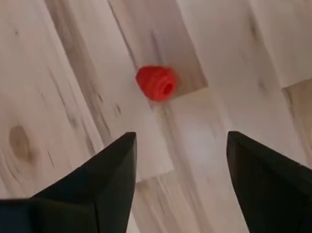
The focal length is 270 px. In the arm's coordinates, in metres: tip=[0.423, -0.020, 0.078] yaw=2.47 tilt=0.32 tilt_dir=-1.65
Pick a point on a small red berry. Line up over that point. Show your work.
Small red berry: pixel (156, 82)
Going straight down, the gripper lands at: (197, 112)
Offset right in the picture ≈ -0.025 m
Offset up in the picture ≈ 0.021 m
Picture right, in the arm's axes = (cos(yaw), sin(yaw)) = (cos(2.47), sin(2.47)) = (-0.783, 0.622)
Picture up, in the arm's axes = (-sin(yaw), cos(yaw)) = (-0.622, -0.783)
Move = offset right · picture right + offset up · picture up = -0.025 · (-0.783, 0.622) + 0.021 · (-0.622, -0.783) = (0.007, -0.032) m
New position = tip + move = (0.423, -0.020) + (0.007, -0.032) = (0.430, -0.052) m
Distance to move = √(0.007² + (-0.032)²) = 0.033 m
Lined up already (within 0.02 m)? 0.033 ≥ 0.02, so no
